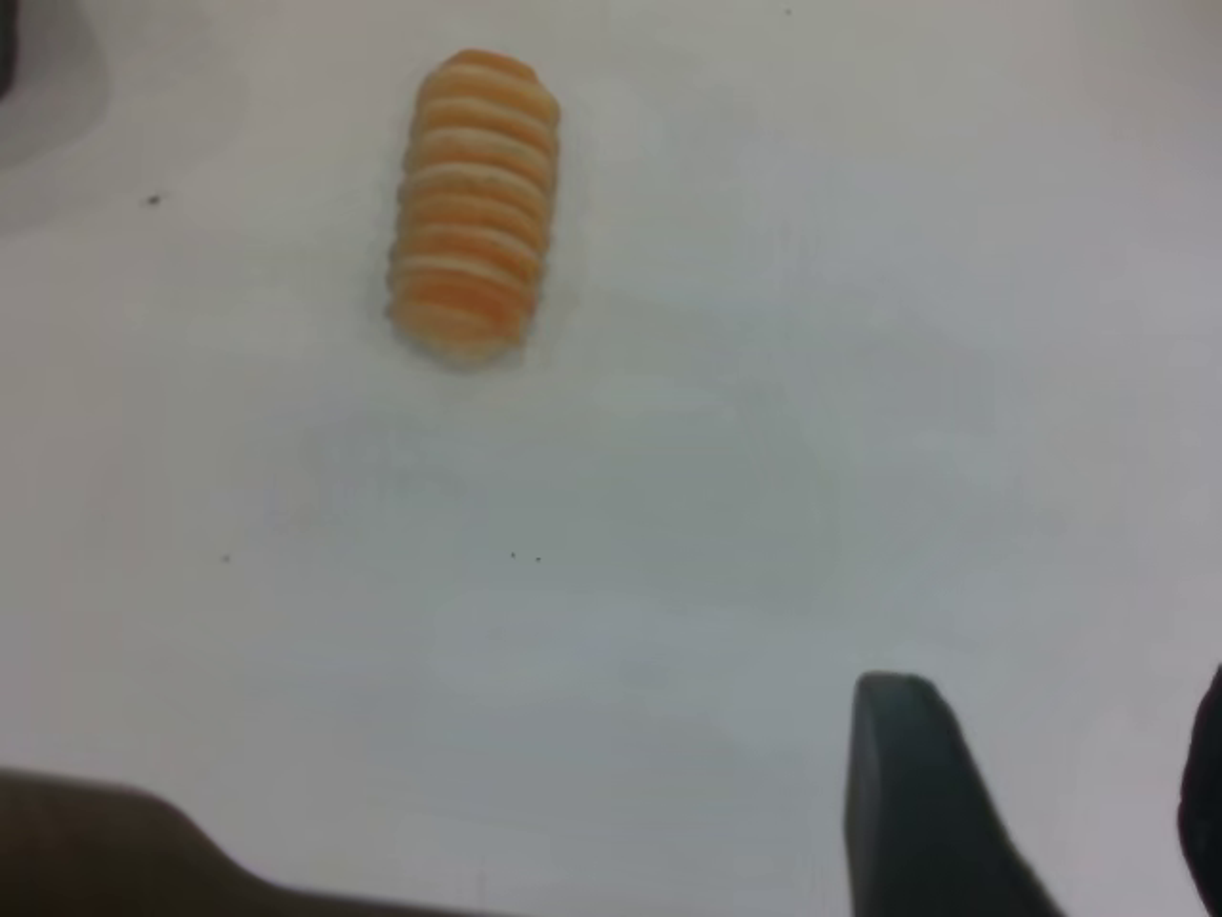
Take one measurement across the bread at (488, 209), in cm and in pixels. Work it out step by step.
Actual span: about 6.4 cm
Edge pixels: (398, 197), (551, 219)
Span in the image = sqrt((551 - 398)^2 + (219 - 197)^2) = 155 px
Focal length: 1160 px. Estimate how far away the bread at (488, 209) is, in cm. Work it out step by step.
Distance = focal length * actual span / span in the image = 1160 * 6.4 / 155 = 47.9 cm
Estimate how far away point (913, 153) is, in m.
0.548
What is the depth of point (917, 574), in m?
0.453
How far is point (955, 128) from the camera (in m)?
0.556
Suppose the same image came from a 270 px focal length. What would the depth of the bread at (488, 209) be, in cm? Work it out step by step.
Distance = focal length * actual span / span in the image = 270 * 6.4 / 155 = 11.1 cm
